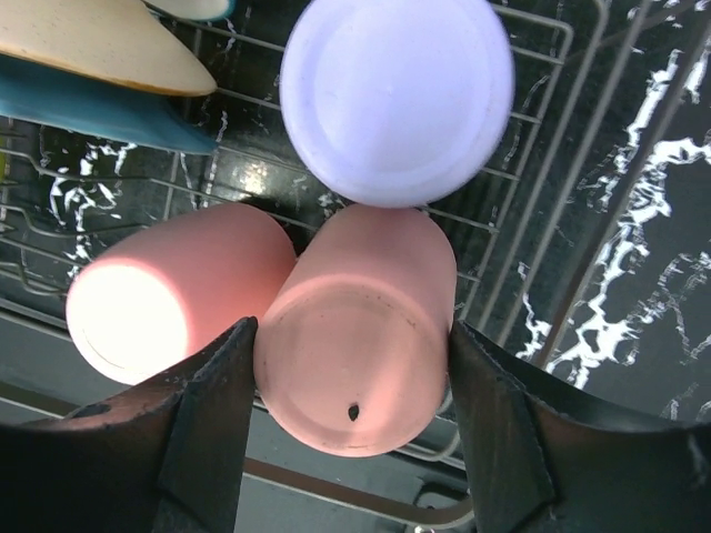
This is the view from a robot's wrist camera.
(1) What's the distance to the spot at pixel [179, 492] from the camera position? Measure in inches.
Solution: Somewhere near 3.0 inches.
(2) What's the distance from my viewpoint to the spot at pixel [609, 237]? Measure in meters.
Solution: It's about 0.257 meters away.
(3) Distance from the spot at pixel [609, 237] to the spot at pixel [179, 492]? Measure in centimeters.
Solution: I get 26.2 centimeters.
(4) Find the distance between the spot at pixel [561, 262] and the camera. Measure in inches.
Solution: It's roughly 10.4 inches from the lens.
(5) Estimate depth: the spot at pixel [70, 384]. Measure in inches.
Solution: About 13.1 inches.
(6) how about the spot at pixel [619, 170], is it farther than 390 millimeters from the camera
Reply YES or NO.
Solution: NO
